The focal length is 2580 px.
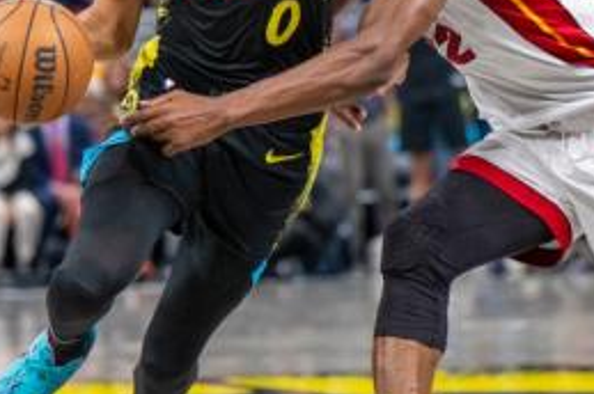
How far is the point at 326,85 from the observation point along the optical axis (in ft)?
20.0

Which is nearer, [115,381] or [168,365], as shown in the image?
[168,365]

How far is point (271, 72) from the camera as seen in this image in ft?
20.9

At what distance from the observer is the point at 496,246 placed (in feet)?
21.1

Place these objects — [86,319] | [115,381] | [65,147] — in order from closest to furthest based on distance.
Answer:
1. [86,319]
2. [115,381]
3. [65,147]

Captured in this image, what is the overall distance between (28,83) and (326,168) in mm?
10922

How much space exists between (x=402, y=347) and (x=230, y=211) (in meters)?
0.57

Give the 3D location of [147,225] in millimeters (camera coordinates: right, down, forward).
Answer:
(-358, 69, 6222)

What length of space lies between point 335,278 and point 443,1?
10.4 meters

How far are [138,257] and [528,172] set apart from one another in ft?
3.52

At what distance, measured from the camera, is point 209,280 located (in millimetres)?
6467

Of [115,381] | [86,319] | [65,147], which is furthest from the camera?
[65,147]

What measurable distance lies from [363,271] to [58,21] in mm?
11104

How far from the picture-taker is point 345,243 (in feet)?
56.7

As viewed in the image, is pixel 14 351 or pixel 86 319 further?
pixel 14 351

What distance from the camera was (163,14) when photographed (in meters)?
6.47

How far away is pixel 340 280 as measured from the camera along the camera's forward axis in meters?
16.3

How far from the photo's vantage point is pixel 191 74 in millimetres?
6378

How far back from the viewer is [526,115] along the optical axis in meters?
6.64

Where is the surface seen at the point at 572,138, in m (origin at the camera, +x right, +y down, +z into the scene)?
(0.70, -0.15, 6.59)

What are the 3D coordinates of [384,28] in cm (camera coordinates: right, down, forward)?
(21, -40, 612)

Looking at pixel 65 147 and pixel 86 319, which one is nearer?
pixel 86 319

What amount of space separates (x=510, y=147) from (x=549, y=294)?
7.92m
